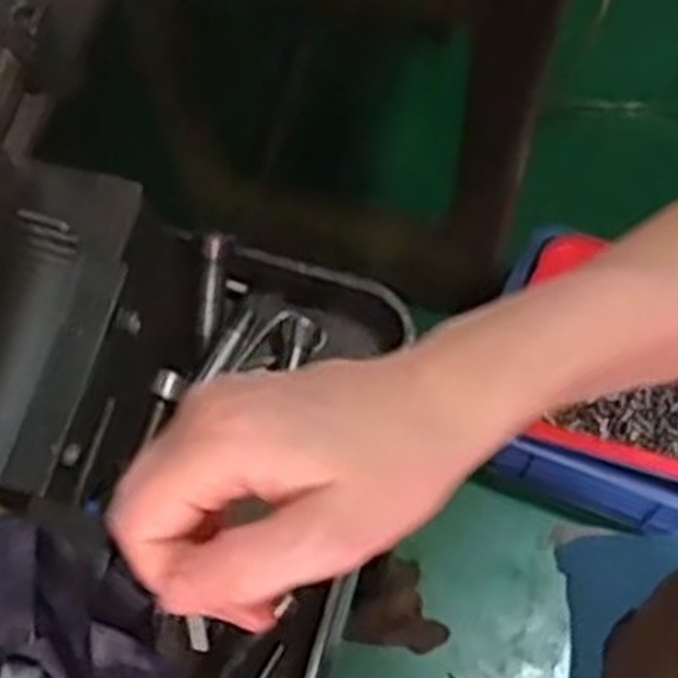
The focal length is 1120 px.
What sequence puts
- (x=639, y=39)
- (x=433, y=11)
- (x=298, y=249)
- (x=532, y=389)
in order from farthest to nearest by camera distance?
(x=639, y=39) → (x=298, y=249) → (x=433, y=11) → (x=532, y=389)

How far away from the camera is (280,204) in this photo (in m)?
1.23

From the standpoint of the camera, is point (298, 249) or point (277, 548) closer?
point (277, 548)

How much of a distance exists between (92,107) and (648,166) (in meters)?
0.86

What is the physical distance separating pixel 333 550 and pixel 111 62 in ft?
3.01

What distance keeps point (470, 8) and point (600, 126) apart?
2.407ft

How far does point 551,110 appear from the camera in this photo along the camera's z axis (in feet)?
5.21

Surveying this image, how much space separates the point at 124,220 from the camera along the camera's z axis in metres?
0.57

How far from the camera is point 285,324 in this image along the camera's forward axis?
67.4 cm

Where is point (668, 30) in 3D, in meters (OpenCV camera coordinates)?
(0.418, -0.384, 1.486)

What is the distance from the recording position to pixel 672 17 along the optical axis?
58.22 inches

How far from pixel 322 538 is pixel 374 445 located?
3.1 cm

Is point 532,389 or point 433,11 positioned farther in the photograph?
point 433,11

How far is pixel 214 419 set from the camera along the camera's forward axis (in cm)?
30.0

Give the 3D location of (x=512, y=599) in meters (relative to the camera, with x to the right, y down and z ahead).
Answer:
(0.212, 0.316, 1.327)

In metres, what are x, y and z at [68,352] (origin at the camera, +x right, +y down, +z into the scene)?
(-0.125, 0.007, 0.525)

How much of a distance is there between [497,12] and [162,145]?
423 mm

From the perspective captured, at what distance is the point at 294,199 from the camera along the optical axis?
122.3 cm

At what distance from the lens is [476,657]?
1.28 meters

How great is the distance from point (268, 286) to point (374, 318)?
69 mm

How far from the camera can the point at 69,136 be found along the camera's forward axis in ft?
3.97

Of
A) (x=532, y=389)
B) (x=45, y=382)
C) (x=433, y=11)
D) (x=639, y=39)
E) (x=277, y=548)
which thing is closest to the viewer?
(x=277, y=548)

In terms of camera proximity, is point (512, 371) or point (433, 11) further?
point (433, 11)
